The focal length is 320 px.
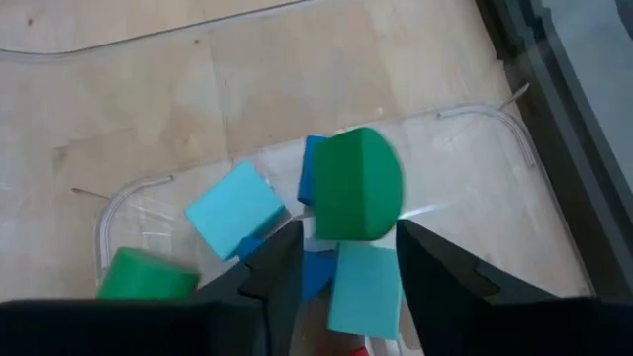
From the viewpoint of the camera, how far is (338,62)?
0.598 ft

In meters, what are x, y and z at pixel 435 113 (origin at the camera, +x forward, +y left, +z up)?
(0.174, -0.063, 0.037)

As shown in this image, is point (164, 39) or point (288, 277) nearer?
point (288, 277)

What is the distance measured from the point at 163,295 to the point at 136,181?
0.214 feet

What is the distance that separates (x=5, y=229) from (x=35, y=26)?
0.123 metres

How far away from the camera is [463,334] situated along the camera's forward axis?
65 mm

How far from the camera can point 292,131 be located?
0.569ft

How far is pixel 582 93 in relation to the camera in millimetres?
154

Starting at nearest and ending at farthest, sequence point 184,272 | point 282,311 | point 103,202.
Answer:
point 282,311, point 184,272, point 103,202

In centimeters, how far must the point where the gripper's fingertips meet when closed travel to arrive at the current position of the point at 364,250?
3.0

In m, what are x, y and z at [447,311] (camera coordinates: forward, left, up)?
(0.071, -0.029, -0.029)

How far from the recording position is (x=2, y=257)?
0.528 ft

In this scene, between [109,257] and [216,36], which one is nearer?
[109,257]

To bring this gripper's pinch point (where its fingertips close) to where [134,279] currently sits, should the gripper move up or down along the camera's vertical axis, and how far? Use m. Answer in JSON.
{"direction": "down", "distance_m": 0.023}

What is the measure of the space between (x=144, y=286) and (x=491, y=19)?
0.735 feet

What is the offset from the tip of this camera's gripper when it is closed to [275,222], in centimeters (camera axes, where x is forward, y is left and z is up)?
(4.1, 3.1, -0.1)

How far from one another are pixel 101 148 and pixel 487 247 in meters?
0.208

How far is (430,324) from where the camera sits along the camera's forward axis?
80mm

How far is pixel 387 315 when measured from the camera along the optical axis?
13.0 cm

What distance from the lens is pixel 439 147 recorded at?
169 millimetres

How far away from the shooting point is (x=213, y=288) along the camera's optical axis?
0.205ft

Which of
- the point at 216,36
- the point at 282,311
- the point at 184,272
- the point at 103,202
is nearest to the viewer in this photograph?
the point at 282,311

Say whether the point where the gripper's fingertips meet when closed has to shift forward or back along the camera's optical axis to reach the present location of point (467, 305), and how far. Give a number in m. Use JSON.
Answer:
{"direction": "back", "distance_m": 0.045}

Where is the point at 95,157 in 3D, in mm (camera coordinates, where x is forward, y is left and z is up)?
(172, 121, 13)

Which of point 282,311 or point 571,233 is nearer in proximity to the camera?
point 282,311

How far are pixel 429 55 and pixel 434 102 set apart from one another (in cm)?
2.9

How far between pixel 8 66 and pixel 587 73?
0.315m
